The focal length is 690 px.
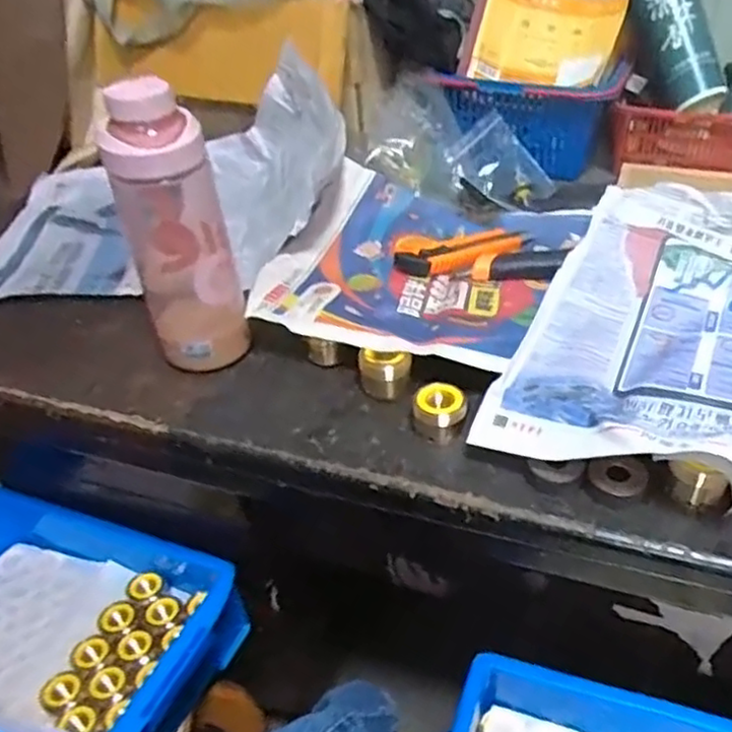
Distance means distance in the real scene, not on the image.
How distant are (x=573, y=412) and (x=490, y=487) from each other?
78 millimetres

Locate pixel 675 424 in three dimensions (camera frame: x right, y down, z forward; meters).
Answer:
(0.206, 0.039, 0.440)

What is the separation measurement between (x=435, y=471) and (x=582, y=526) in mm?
111

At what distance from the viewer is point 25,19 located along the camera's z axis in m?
0.981

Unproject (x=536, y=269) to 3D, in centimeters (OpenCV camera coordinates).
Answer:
(15.8, -8.6, 63.3)

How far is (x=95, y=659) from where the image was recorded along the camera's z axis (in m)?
0.687

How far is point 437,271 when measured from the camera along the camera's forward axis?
2.121 feet

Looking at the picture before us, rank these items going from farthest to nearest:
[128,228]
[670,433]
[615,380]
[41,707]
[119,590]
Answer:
[119,590] → [41,707] → [128,228] → [615,380] → [670,433]

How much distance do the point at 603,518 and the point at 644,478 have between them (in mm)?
38

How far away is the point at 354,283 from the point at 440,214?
174 mm

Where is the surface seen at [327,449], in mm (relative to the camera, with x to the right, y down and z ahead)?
(-27, 63, 515)

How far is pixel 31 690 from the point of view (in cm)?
68.1

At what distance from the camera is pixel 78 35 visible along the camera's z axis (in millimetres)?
922

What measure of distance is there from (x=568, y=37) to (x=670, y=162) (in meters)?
0.186

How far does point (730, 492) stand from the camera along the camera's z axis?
1.417ft

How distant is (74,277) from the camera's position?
0.735m

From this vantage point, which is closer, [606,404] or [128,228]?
[606,404]

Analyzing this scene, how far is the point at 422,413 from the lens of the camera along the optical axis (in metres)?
0.512

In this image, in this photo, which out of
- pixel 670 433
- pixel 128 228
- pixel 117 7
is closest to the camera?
pixel 670 433

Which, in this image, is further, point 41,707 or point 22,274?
point 22,274

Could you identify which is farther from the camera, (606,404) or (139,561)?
(139,561)

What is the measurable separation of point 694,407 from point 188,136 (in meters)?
0.394

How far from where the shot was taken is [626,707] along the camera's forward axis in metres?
0.546
